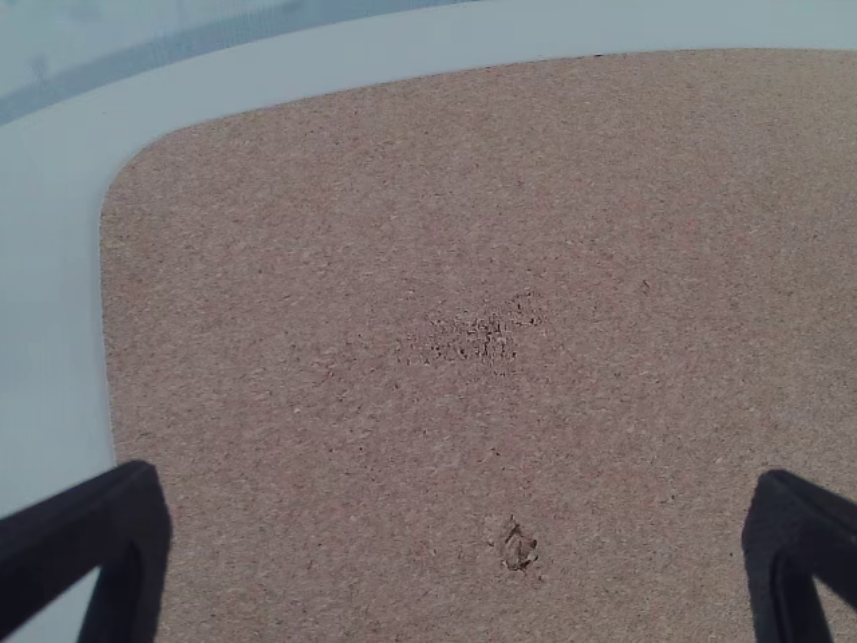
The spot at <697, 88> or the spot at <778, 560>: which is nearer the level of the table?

the spot at <697, 88>

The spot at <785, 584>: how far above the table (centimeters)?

13.5 centimeters

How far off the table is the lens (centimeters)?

22.4 centimeters

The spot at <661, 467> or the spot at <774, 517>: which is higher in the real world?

the spot at <774, 517>

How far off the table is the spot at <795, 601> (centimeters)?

13.6 centimeters

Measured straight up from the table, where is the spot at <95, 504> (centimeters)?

14.5 centimeters

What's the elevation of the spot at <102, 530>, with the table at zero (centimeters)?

14.3 centimeters

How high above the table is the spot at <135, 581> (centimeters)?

13.1 centimeters

